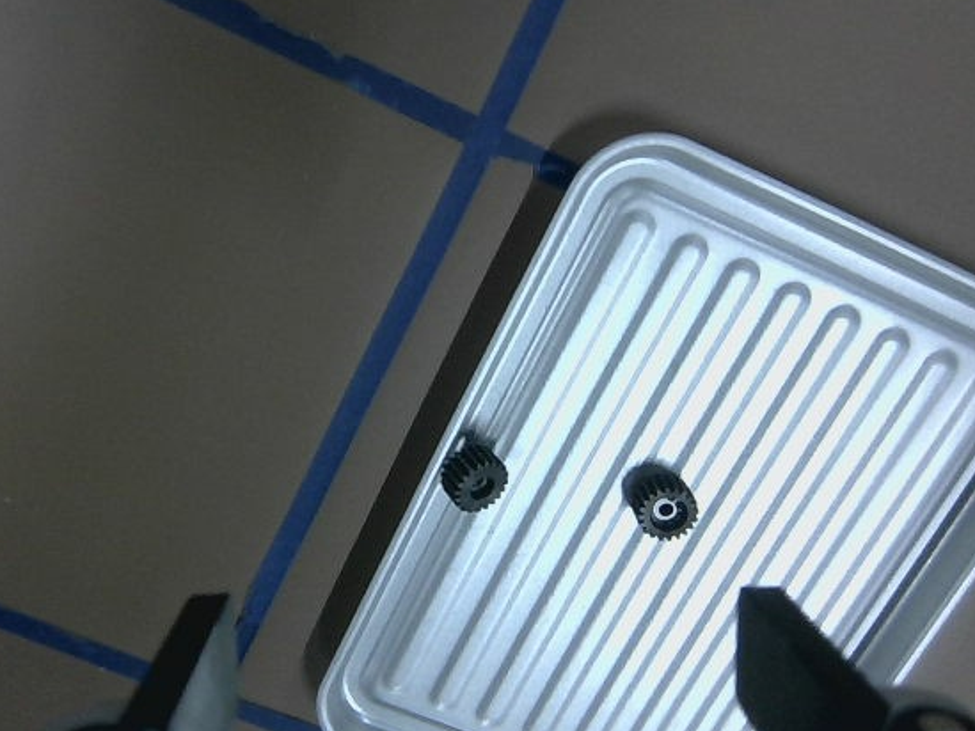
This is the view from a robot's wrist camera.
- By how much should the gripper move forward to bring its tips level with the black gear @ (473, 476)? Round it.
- 12 centimetres.
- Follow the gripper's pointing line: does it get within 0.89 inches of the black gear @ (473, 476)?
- Yes.
